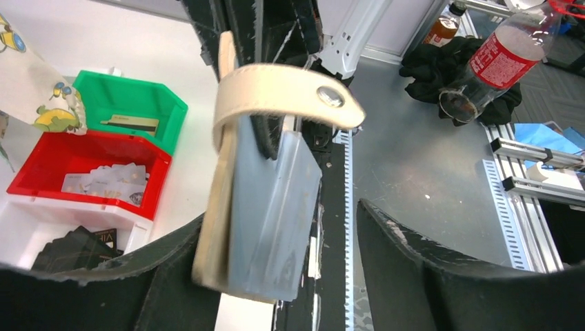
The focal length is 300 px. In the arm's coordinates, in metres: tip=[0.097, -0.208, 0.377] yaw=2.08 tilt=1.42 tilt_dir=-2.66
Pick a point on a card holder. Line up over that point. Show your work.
Card holder: at (272, 200)
Where the gripper would land: (293, 203)
Offset right in the picture ≈ -0.011 m
Offset up in the picture ≈ 0.001 m
Picture right, in the arm's axes = (cos(yaw), sin(yaw)) = (cos(2.08), sin(2.08)) = (-0.487, 0.873)
Picture up, in the arm's axes = (-sin(yaw), cos(yaw)) = (-0.873, -0.487)
Move = offset right × picture right + offset up × picture up = -0.011 × (-0.487, 0.873) + 0.001 × (-0.873, -0.487) = (0.004, -0.010) m
Goal = tip + move = (0.097, -0.208) + (0.004, -0.010) = (0.101, -0.218) m
Distance to move = √(0.004² + (-0.010)²) = 0.011 m
Already lined up (within 0.02 m)? 0.011 < 0.02, so yes
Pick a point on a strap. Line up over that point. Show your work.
Strap: at (276, 93)
Where the gripper would land: (293, 203)
Offset right in the picture ≈ -0.017 m
Offset up in the picture ≈ 0.004 m
Picture right, in the arm's axes = (cos(yaw), sin(yaw)) = (cos(2.08), sin(2.08)) = (-0.487, 0.873)
Picture up, in the arm's axes = (-sin(yaw), cos(yaw)) = (-0.873, -0.487)
Move = offset right × picture right + offset up × picture up = -0.017 × (-0.487, 0.873) + 0.004 × (-0.873, -0.487) = (0.005, -0.017) m
Goal = tip + move = (0.097, -0.208) + (0.005, -0.017) = (0.102, -0.225) m
Distance to move = √(0.005² + (-0.017)²) = 0.018 m
Already lined up (within 0.02 m)? 0.018 < 0.02, so yes
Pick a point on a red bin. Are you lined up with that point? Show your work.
Red bin: at (83, 200)
Where the gripper would land: (293, 203)
Offset right in the picture ≈ -0.247 m
Offset up in the picture ≈ 0.110 m
Picture right, in the arm's axes = (cos(yaw), sin(yaw)) = (cos(2.08), sin(2.08)) = (-0.487, 0.873)
Picture up, in the arm's axes = (-sin(yaw), cos(yaw)) = (-0.873, -0.487)
Move = offset right × picture right + offset up × picture up = -0.247 × (-0.487, 0.873) + 0.110 × (-0.873, -0.487) = (0.024, -0.269) m
Goal = tip + move = (0.097, -0.208) + (0.024, -0.269) = (0.121, -0.477) m
Distance to move = √(0.024² + (-0.269)²) = 0.270 m
Lined up (within 0.02 m)? 0.270 ≥ 0.02, so no
